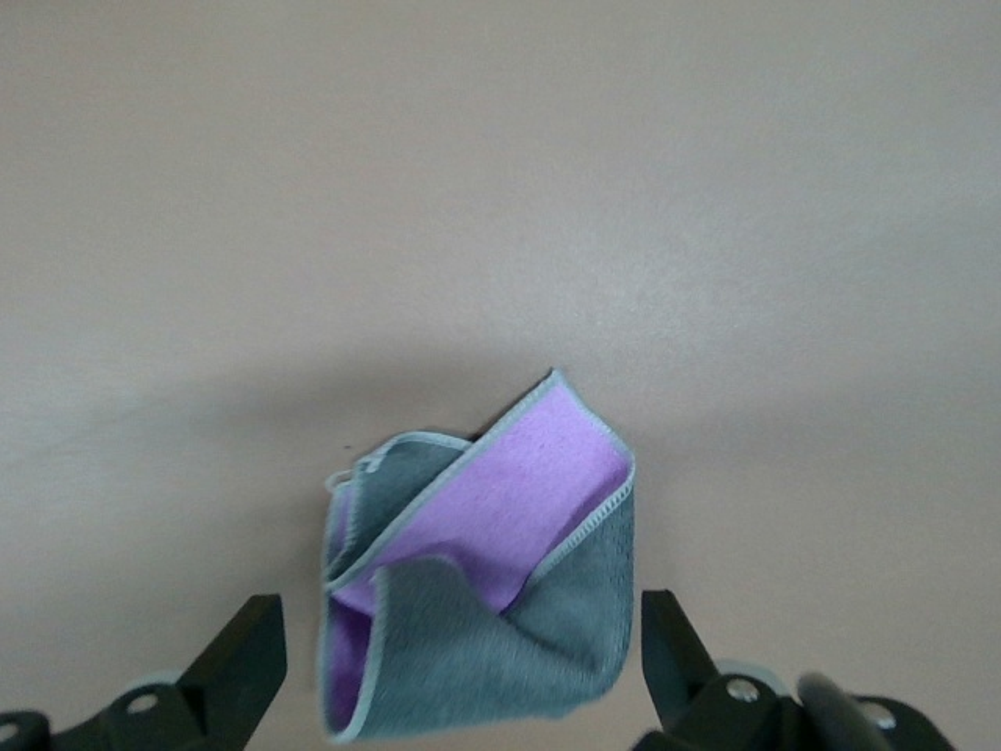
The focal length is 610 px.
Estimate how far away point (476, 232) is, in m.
0.287
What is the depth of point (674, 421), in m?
0.295
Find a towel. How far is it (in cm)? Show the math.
Pixel: (477, 559)
Edge pixels: (322, 568), (632, 539)
Apparent size = √((632 - 322)² + (568 - 539)²) = 311 px
True size ≈ 14.5 cm
Distance from the camera = focal length × true size / apparent size = 610 × 14.5 / 311 = 28.4 cm
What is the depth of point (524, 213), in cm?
28.7
